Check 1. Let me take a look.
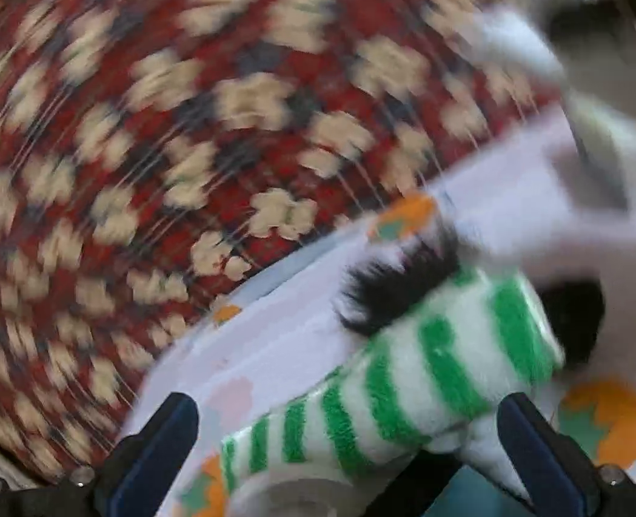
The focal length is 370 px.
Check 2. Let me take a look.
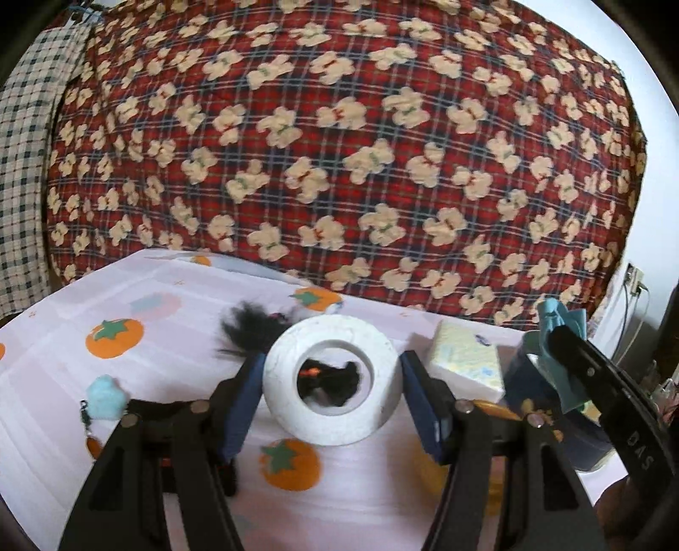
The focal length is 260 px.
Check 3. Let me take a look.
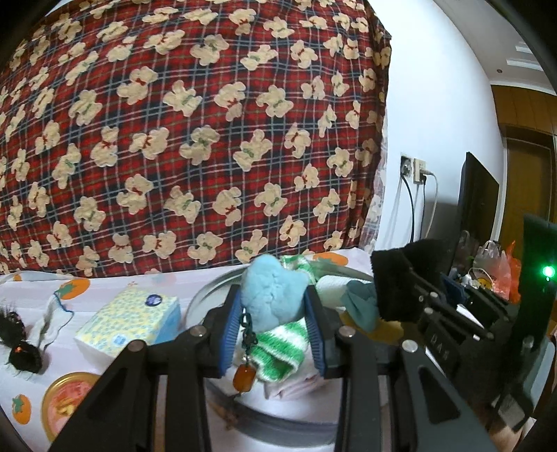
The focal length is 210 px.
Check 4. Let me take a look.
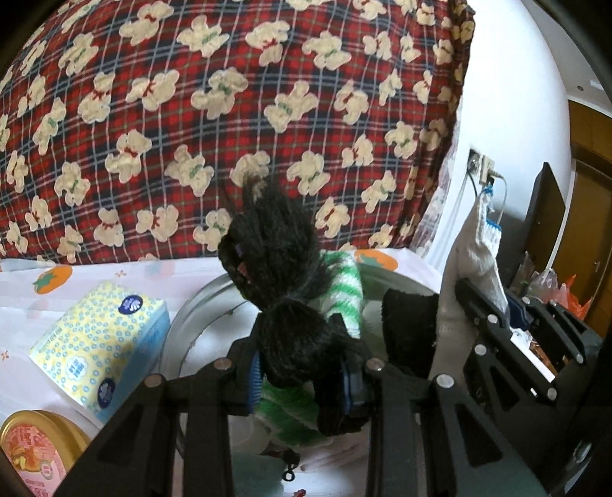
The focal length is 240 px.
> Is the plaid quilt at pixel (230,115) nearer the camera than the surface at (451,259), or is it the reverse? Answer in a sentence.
I'd say the surface at (451,259).
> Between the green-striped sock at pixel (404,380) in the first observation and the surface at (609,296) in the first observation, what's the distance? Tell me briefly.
Close to 5.4 in.
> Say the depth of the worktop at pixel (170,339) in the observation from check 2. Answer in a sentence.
I'd say 10.4 in.
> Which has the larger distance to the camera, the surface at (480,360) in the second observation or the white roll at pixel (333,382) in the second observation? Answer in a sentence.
The surface at (480,360) in the second observation is further away.
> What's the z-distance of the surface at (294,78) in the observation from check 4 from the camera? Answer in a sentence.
That's 10.1 in.
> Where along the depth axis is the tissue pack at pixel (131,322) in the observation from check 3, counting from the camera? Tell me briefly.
7.3 in from the camera.
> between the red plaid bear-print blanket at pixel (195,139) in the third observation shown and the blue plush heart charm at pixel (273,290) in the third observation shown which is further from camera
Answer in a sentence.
The farther one is the red plaid bear-print blanket.
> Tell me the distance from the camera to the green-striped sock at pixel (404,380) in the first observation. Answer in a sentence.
The camera is 4.9 in from the green-striped sock at pixel (404,380) in the first observation.
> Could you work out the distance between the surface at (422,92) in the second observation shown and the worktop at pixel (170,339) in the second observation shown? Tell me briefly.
Roughly 20.2 in.
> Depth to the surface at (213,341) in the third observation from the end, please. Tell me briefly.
Close to 11.2 in.
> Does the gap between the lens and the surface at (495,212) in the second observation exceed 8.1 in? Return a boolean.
True
